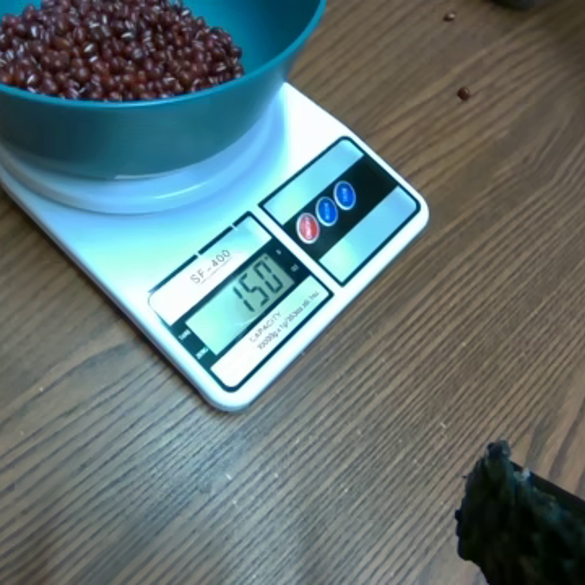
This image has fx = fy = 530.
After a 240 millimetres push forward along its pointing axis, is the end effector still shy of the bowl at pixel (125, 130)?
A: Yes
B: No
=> B
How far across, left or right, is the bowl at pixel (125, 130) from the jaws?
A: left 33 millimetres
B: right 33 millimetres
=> A
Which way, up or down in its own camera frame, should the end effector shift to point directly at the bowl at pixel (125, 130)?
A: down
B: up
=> B
